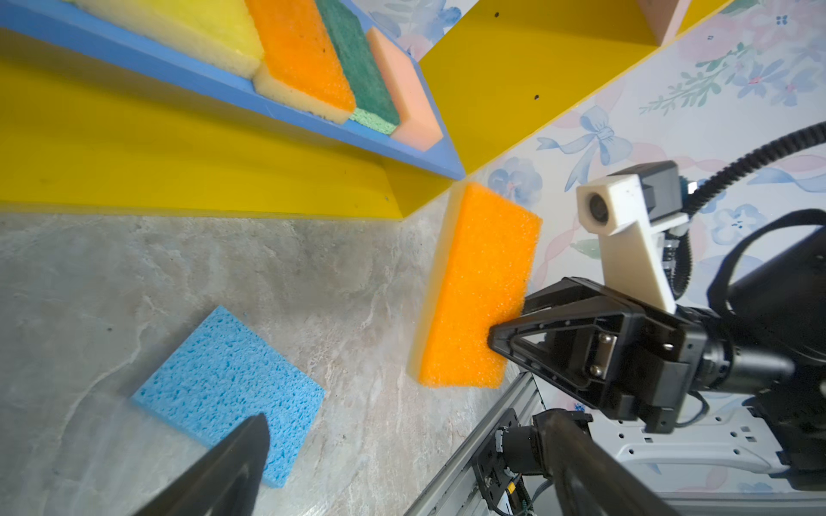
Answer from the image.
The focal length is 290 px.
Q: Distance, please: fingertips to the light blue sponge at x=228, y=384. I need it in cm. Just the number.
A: 18.8
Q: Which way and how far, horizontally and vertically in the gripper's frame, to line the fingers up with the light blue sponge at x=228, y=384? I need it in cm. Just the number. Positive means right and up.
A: [-13.3, -8.7]
